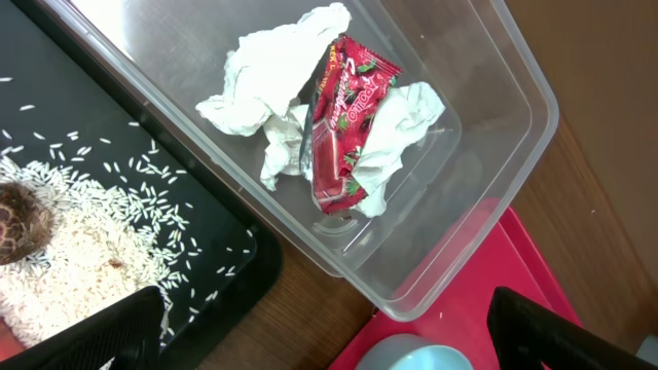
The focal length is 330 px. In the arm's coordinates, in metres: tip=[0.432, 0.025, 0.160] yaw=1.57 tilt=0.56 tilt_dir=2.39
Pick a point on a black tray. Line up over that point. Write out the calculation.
Black tray: at (83, 106)
Spot straight below the gripper: (239, 219)
Gap right in the image ~ -0.095 m
Gap up in the image ~ 0.077 m
Image right, in the arm's axes = (cos(yaw), sin(yaw)) = (cos(1.57), sin(1.57)) = (0.001, 1.000)
Image up, in the arm's axes = (-sin(yaw), cos(yaw)) = (-1.000, 0.001)
Move = gap right * image right + gap up * image up = -0.095 * (0.001, 1.000) + 0.077 * (-1.000, 0.001) = (-0.077, -0.095) m
New position = tip + move = (0.432, 0.025) + (-0.077, -0.095) = (0.355, -0.070) m
Length of the move = sqrt((-0.077)**2 + (-0.095)**2) = 0.122 m
Already lined up (within 0.02 m)? 0.122 >= 0.02, so no
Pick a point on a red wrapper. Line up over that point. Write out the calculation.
Red wrapper: at (360, 76)
Spot straight below the gripper: (239, 219)
Gap right in the image ~ 0.081 m
Gap up in the image ~ 0.105 m
Image right, in the arm's axes = (cos(yaw), sin(yaw)) = (cos(1.57), sin(1.57)) = (0.001, 1.000)
Image up, in the arm's axes = (-sin(yaw), cos(yaw)) = (-1.000, 0.001)
Move = gap right * image right + gap up * image up = 0.081 * (0.001, 1.000) + 0.105 * (-1.000, 0.001) = (-0.105, 0.081) m
New position = tip + move = (0.432, 0.025) + (-0.105, 0.081) = (0.327, 0.106) m
Length of the move = sqrt((-0.105)**2 + 0.081**2) = 0.133 m
Already lined up (within 0.02 m)? 0.133 >= 0.02, so no
